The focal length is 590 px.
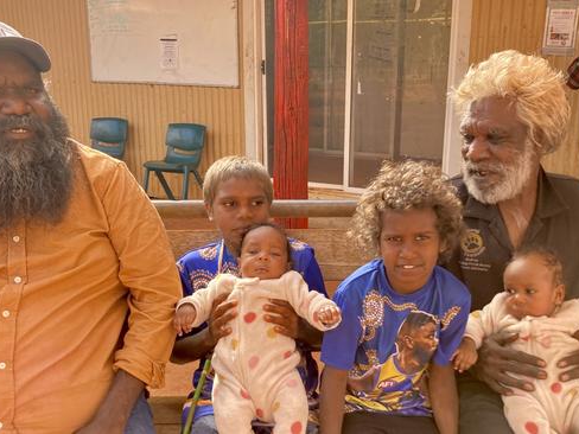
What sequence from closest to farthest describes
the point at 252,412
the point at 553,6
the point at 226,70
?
the point at 252,412 → the point at 553,6 → the point at 226,70

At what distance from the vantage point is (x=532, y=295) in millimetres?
2025

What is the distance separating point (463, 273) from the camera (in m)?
2.32

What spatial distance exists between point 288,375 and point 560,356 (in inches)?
36.9

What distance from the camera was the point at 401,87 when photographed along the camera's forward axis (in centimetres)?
727

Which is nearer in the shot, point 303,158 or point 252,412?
point 252,412

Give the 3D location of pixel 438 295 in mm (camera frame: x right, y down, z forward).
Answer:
(515, 273, 2023)

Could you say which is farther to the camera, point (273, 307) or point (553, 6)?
point (553, 6)

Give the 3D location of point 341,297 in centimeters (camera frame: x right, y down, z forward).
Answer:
(18, 28, 206)

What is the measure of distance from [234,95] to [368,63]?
5.79 feet

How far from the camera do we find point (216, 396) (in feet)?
6.70

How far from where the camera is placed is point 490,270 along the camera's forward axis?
2.26m

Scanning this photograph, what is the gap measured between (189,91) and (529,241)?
6409 millimetres

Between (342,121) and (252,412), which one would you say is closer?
(252,412)

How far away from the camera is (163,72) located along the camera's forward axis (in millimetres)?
8028

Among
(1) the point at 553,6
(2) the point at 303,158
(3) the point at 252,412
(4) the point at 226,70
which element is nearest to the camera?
(3) the point at 252,412

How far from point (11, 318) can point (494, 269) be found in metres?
1.71

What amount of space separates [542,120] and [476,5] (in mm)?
4958

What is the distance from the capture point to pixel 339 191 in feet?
25.9

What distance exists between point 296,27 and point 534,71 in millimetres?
2525

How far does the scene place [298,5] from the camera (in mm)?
4396

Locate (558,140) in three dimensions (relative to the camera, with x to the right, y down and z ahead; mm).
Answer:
(1051, -299, 2270)

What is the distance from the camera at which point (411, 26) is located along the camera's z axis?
7.02m
